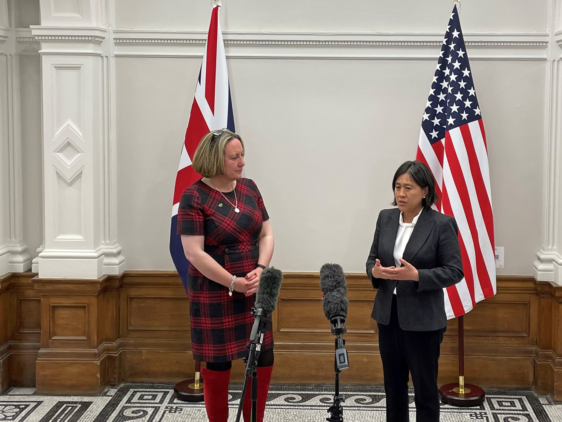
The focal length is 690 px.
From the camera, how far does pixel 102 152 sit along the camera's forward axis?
4877 millimetres

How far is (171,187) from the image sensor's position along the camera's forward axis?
5048mm

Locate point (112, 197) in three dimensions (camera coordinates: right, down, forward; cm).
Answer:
(-121, -10, 501)

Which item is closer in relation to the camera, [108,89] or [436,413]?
[436,413]

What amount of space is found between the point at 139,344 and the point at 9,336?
93 centimetres

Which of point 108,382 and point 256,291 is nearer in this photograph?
point 256,291

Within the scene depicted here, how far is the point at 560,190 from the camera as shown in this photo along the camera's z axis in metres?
4.69

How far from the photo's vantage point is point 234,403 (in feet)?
15.0

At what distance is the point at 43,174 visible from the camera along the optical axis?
496 cm

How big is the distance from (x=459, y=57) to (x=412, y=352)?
2.15 m

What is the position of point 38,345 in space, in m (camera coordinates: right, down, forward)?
(-1.76, 0.98, 5.05)

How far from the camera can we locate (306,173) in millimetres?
4963

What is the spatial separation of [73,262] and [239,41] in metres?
1.92

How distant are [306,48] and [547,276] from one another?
7.62ft

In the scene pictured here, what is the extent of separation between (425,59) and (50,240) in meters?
2.90

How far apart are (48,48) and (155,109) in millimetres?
807

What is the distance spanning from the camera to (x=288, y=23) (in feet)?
16.1

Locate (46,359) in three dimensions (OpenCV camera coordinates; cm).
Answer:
(-162, 102, 480)

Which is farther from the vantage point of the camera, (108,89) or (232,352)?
(108,89)

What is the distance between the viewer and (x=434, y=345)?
3292mm

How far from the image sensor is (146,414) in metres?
4.45
